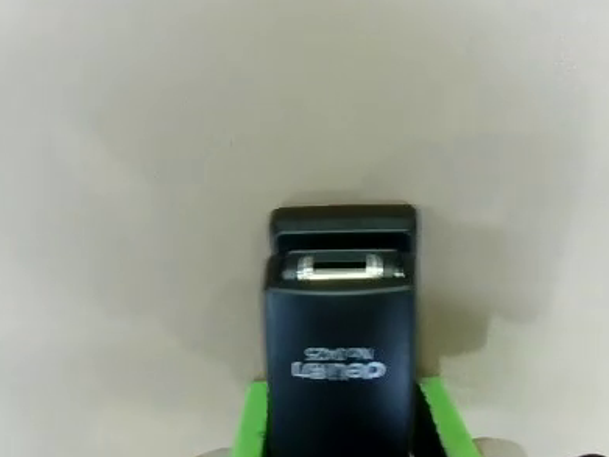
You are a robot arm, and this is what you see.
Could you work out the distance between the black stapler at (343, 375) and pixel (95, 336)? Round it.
It comes to 9 cm.
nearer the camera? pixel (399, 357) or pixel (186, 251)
Pixel (399, 357), I think.
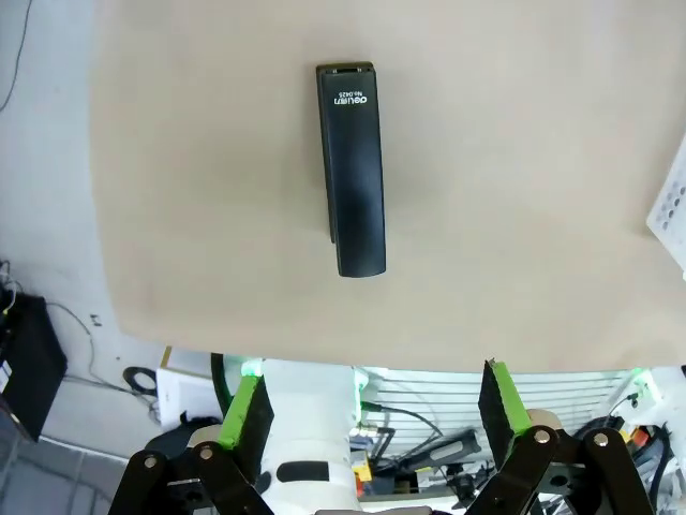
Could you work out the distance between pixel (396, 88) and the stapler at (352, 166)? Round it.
It comes to 7 cm.
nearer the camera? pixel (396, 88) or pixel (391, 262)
Pixel (396, 88), I think.
